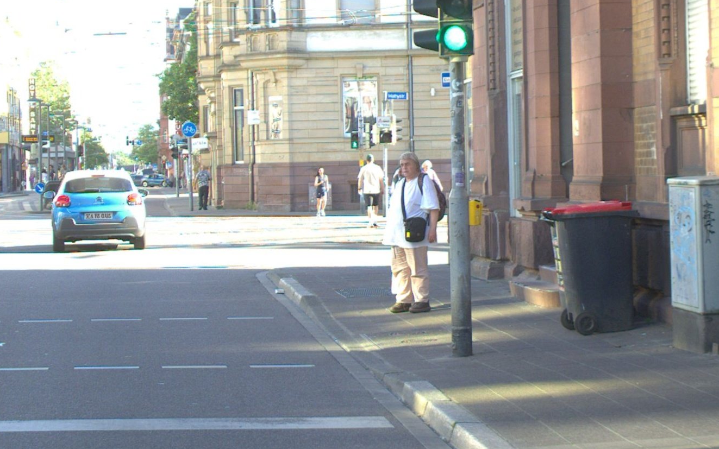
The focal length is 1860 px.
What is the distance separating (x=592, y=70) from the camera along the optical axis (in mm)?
17658

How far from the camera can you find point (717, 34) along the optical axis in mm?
15516

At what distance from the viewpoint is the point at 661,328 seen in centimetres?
1594

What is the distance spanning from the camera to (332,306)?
20002 millimetres

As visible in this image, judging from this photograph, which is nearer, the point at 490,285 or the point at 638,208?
the point at 638,208

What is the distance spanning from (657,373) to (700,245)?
1.43m

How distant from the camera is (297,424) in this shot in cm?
1167

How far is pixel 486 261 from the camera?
25285mm

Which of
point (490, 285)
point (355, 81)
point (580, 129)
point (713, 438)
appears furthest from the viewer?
point (355, 81)

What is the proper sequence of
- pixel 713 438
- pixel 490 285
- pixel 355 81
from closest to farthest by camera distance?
pixel 713 438
pixel 490 285
pixel 355 81

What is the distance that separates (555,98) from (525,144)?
8.00 ft

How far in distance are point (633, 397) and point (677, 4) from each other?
17.1ft

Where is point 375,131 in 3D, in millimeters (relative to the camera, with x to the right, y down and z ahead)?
(548, -3154, 63084)

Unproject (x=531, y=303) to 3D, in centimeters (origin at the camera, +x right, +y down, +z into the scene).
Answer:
(178, 81, 1926)

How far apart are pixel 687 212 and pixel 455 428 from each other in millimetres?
3881

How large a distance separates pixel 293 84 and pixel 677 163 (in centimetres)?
4985

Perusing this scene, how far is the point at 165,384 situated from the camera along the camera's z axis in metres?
13.6

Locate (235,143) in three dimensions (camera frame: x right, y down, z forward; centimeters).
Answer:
(-535, -344, 7981)

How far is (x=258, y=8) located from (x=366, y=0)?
381 centimetres

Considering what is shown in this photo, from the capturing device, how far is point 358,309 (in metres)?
19.7

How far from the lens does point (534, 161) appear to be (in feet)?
72.6

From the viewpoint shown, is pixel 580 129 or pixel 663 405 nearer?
pixel 663 405

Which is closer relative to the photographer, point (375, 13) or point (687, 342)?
point (687, 342)
